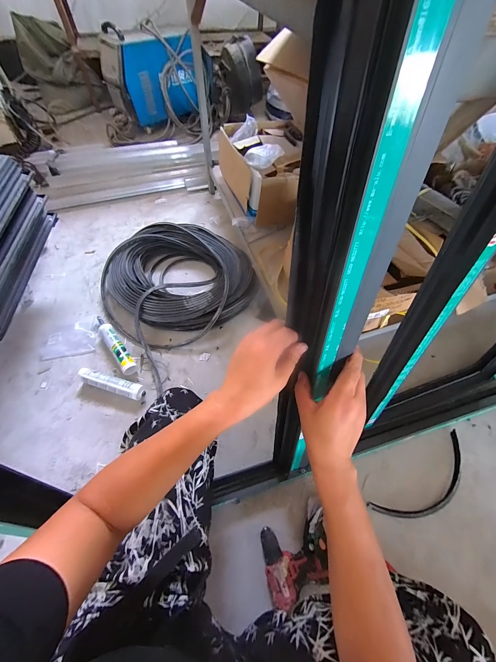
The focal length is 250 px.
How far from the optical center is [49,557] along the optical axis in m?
0.228

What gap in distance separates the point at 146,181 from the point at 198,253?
0.749 m

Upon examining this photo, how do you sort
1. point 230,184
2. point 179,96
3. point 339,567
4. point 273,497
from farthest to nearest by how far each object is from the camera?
point 179,96, point 230,184, point 273,497, point 339,567

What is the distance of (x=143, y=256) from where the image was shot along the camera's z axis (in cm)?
112.5

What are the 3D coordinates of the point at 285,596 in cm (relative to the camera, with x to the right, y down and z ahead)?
(8.3, 59.8, 57.1)

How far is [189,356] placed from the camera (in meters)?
0.948

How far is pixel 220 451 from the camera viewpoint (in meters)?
0.782

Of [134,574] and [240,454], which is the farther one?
[240,454]

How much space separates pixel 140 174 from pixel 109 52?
2.404 ft

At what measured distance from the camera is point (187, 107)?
6.054 ft

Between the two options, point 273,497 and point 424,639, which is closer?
point 424,639

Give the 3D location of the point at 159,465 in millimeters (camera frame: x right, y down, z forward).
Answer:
(-102, 155, 292)

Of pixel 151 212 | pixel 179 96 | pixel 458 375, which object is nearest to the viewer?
pixel 458 375

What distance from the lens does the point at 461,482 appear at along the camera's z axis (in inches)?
29.23

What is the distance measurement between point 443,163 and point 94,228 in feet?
5.739

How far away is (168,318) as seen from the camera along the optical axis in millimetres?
943

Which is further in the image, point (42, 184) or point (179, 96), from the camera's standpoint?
point (179, 96)

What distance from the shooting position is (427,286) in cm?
45.3

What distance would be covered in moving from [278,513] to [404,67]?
86.7 centimetres

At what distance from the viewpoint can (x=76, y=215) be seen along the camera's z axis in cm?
135.3

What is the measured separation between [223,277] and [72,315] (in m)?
0.612

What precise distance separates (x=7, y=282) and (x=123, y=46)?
168.4cm

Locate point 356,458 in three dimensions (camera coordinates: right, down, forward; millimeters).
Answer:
(329, 387, 769)
